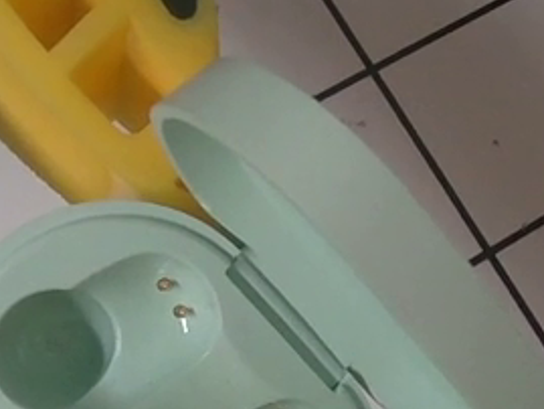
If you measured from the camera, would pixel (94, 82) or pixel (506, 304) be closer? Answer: pixel (94, 82)
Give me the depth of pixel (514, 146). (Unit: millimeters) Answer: 366
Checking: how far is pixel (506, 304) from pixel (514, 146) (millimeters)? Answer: 74
